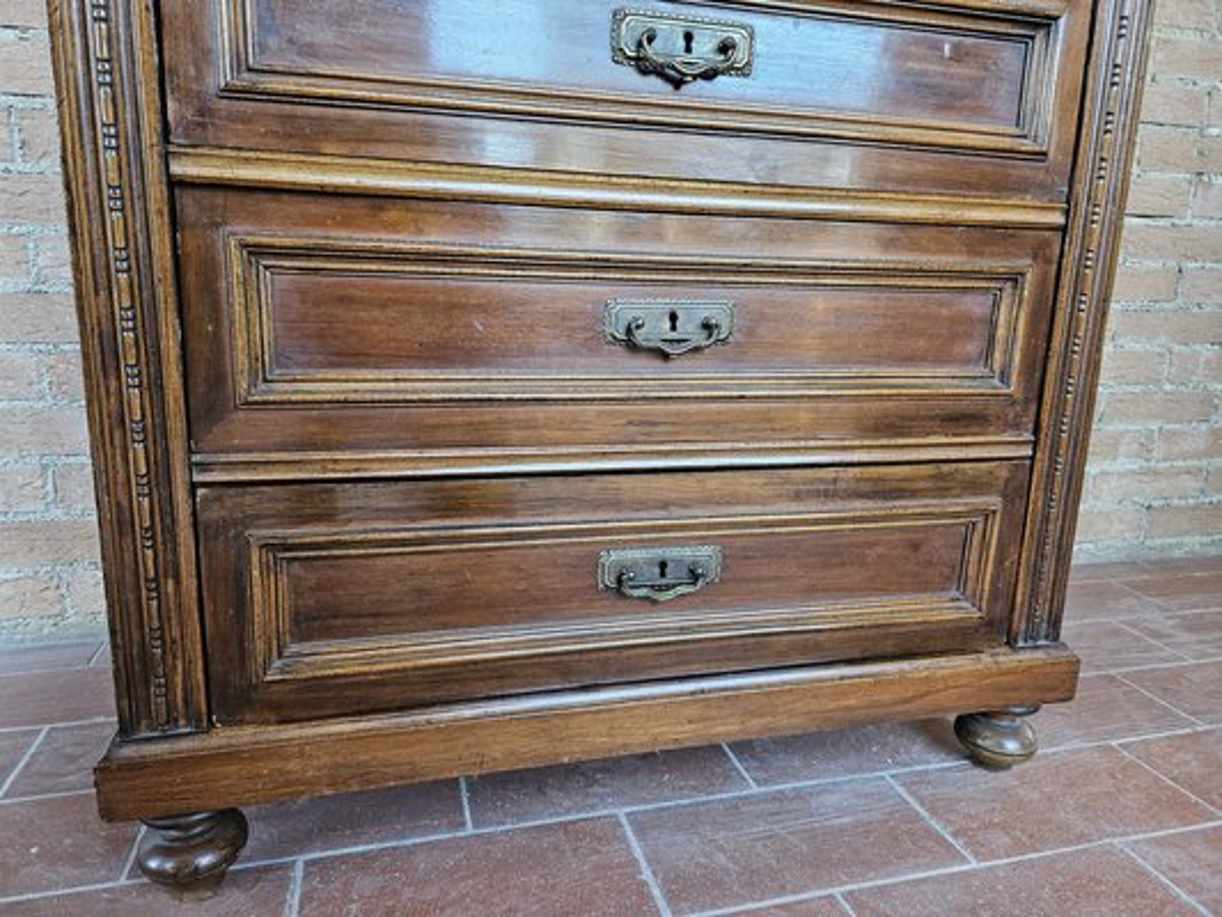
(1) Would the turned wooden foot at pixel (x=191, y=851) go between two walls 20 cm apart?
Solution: yes
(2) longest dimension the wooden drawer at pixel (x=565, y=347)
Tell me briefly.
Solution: 74.8 cm.
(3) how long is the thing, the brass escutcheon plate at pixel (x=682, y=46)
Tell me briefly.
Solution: Around 11.8 cm long.
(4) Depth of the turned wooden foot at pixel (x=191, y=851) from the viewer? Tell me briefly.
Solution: Roughly 105.3 cm.
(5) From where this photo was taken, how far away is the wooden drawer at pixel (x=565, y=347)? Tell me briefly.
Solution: The depth is 103.4 cm.
